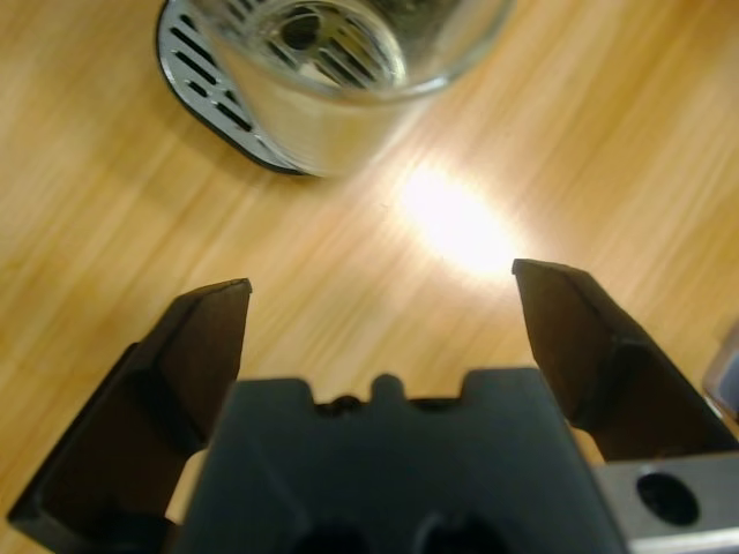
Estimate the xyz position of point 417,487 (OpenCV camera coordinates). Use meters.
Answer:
(0.005, 0.023, 0.043)

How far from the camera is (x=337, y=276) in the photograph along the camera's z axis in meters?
0.175

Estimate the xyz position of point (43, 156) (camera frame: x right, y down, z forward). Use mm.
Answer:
(-140, -60, 140)

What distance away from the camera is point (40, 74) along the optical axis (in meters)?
0.135

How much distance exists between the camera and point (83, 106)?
14.1 centimetres

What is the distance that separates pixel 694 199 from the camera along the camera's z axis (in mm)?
221

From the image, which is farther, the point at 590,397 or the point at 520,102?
the point at 520,102

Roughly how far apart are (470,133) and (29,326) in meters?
0.228

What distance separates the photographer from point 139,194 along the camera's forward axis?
5.91 inches

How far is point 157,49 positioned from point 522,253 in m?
0.192

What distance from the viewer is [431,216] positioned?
0.182 metres

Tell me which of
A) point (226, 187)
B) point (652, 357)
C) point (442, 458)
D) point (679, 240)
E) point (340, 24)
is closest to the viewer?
point (442, 458)

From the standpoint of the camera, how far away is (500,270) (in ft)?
0.643

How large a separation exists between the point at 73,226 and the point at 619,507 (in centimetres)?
20.1

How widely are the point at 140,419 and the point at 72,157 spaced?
13.7 cm

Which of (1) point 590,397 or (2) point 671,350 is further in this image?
(2) point 671,350

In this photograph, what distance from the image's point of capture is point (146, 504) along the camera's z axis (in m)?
0.071

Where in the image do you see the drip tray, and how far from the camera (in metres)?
(219, 92), 0.130 metres
